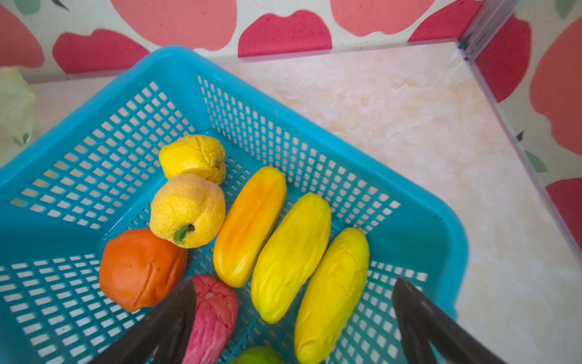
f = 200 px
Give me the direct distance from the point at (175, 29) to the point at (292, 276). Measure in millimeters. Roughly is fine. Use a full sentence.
The distance of the point at (175, 29) from the point at (292, 276) is about 416 mm.
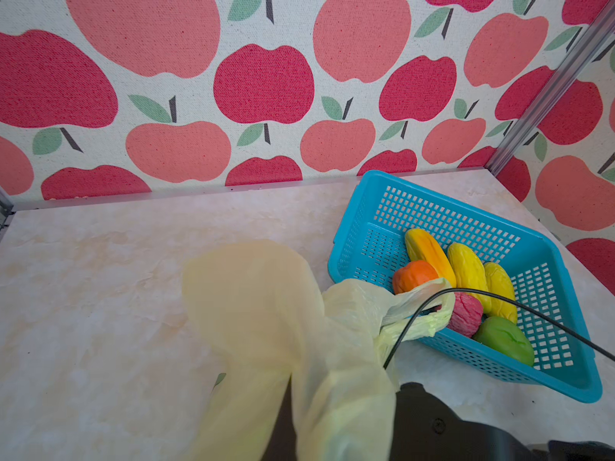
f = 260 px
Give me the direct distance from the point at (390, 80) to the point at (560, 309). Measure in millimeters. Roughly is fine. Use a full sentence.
The distance of the point at (390, 80) from the point at (560, 309) is about 472 mm.
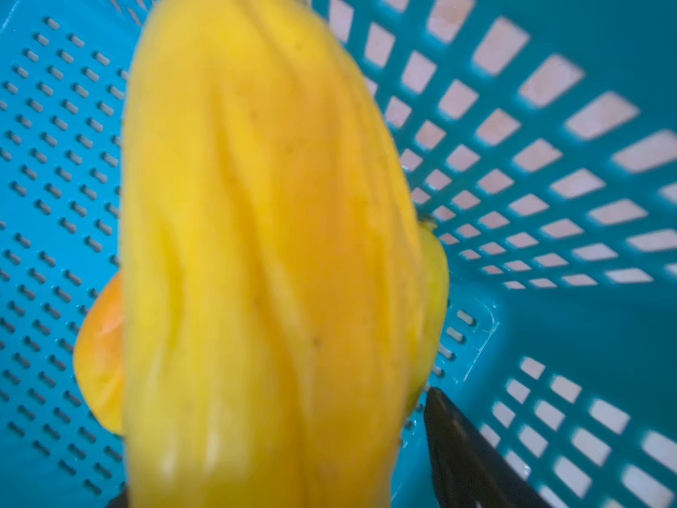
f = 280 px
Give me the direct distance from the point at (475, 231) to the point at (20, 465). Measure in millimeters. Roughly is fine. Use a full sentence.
The distance of the point at (475, 231) from the point at (20, 465) is about 230 mm.
